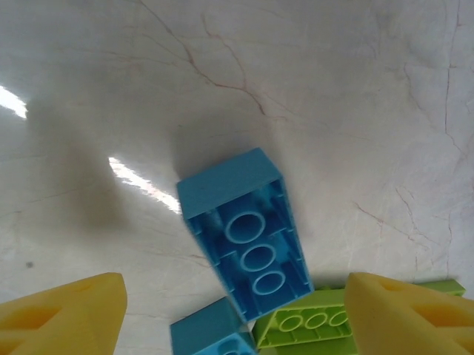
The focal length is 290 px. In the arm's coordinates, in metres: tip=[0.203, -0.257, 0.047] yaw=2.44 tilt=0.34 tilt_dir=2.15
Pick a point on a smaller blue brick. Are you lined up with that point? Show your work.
Smaller blue brick: at (211, 333)
Where the gripper would land: (227, 269)
Offset right in the image: about -0.005 m
Offset up in the image: about -0.050 m
Image right, in the arm's axes = (cos(yaw), sin(yaw)) = (cos(2.44), sin(2.44)) = (-0.764, 0.645)
Image up, in the arm's axes = (-sin(yaw), cos(yaw)) = (-0.645, -0.764)
Move = offset right * image right + offset up * image up = -0.005 * (-0.764, 0.645) + (-0.050) * (-0.645, -0.764) = (0.036, 0.035) m
New position = tip + move = (0.203, -0.257) + (0.036, 0.035) = (0.239, -0.222) m
Distance to move = sqrt(0.036^2 + 0.035^2) = 0.050 m
Lined up (within 0.02 m)? 0.050 >= 0.02, so no
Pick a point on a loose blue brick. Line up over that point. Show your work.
Loose blue brick: at (248, 244)
Where the gripper would land: (227, 269)
Offset right in the image: about 0.009 m
Offset up in the image: about 0.009 m
Image right, in the arm's axes = (cos(yaw), sin(yaw)) = (cos(2.44), sin(2.44)) = (-0.764, 0.645)
Image up, in the arm's axes = (-sin(yaw), cos(yaw)) = (-0.645, -0.764)
Move = offset right * image right + offset up * image up = 0.009 * (-0.764, 0.645) + 0.009 * (-0.645, -0.764) = (-0.013, -0.001) m
New position = tip + move = (0.203, -0.257) + (-0.013, -0.001) = (0.190, -0.258) m
Distance to move = sqrt((-0.013)^2 + (-0.001)^2) = 0.013 m
Lined up already (within 0.02 m)? 0.013 < 0.02, so yes
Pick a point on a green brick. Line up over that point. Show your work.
Green brick: at (307, 325)
Where the gripper would land: (227, 269)
Offset right in the image: about 0.048 m
Offset up in the image: about -0.072 m
Image right, in the arm's axes = (cos(yaw), sin(yaw)) = (cos(2.44), sin(2.44)) = (-0.764, 0.645)
Image up, in the arm's axes = (-sin(yaw), cos(yaw)) = (-0.645, -0.764)
Move = offset right * image right + offset up * image up = 0.048 * (-0.764, 0.645) + (-0.072) * (-0.645, -0.764) = (0.010, 0.086) m
New position = tip + move = (0.203, -0.257) + (0.010, 0.086) = (0.213, -0.171) m
Distance to move = sqrt(0.010^2 + 0.086^2) = 0.087 m
Lined up already (within 0.02 m)? 0.087 >= 0.02, so no
